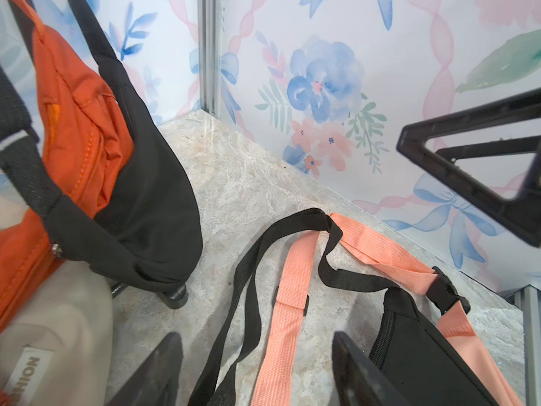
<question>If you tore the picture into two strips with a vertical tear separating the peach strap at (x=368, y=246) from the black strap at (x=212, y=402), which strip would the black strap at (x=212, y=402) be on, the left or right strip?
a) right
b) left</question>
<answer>b)</answer>
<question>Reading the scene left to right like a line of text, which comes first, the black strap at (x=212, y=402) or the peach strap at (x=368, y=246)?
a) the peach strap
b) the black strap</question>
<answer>b)</answer>
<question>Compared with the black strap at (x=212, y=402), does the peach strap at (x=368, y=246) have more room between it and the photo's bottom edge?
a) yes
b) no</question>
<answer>a)</answer>
